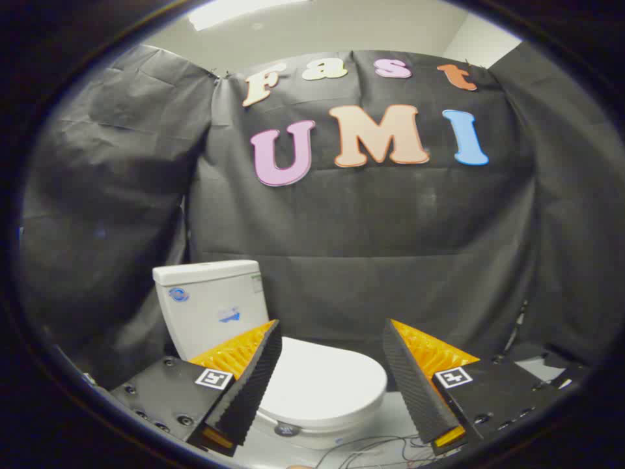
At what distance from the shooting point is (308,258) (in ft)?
2.254

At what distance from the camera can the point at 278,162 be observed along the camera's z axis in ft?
2.324

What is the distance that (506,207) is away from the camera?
48.6 centimetres

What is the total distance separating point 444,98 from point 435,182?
0.424 m

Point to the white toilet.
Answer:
(306, 390)

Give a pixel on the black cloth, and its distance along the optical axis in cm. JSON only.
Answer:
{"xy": [372, 260], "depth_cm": 62.8}

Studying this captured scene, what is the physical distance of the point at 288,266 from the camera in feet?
2.322

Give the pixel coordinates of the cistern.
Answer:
[212, 307]

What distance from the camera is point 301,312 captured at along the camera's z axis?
70.3 cm

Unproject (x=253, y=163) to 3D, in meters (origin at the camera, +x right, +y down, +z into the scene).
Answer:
(-0.227, -0.307, 0.744)

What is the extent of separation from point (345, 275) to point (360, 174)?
365 mm

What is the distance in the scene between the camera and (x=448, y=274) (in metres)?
0.558

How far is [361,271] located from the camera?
0.639m

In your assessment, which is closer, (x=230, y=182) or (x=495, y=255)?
(x=495, y=255)

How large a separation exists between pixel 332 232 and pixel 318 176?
217 mm

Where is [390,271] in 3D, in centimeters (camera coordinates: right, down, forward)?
(23.7, 12.9, 61.3)

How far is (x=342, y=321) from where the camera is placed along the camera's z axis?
66.1cm

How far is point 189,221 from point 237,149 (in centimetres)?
38.4

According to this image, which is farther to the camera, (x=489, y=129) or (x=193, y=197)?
(x=193, y=197)
